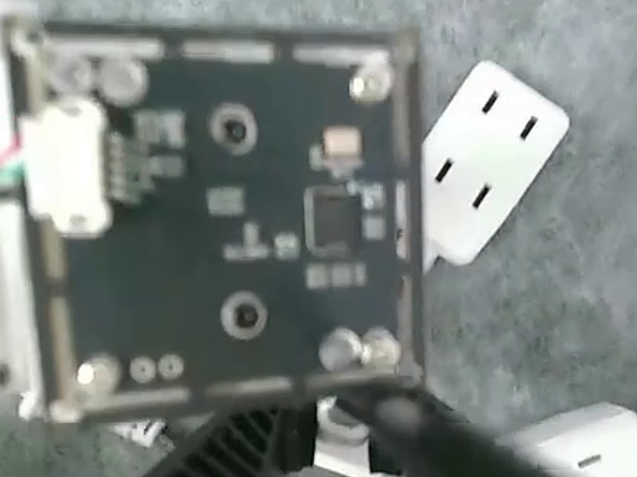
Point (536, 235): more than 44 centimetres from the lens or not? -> No
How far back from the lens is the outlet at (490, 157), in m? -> Approx. 0.174 metres
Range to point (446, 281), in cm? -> Approx. 19.4 centimetres
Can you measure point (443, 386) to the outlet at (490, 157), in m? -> Approx. 0.069 metres
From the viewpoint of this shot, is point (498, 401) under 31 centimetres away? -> Yes
